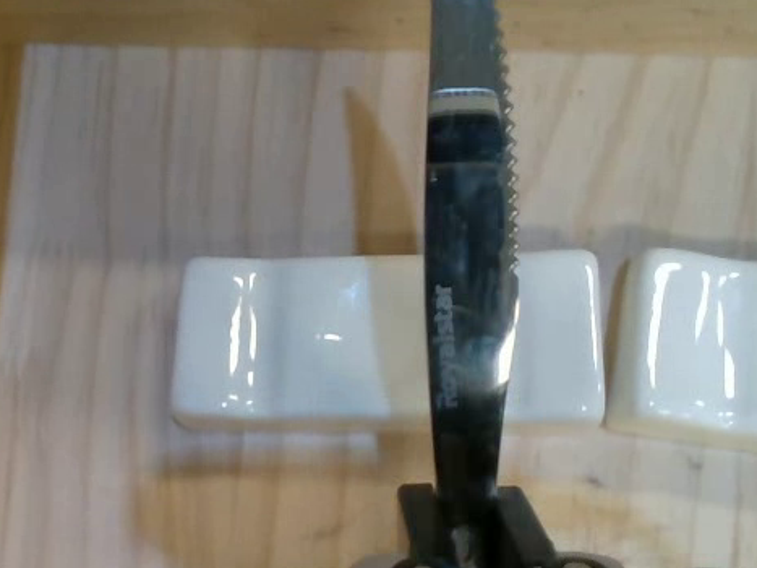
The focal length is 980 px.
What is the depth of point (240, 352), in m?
0.246
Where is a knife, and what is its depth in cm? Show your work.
Pixel: (469, 192)
Edge pixels: (425, 253), (514, 253)
Size in the image = 514 − 425 = 89 px
Actual size ≈ 1.5 cm
Depth = focal length × actual size / size in the image = 980 × 1.5 / 89 = 16.5 cm
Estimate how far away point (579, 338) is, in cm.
23.7
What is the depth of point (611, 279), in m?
0.254
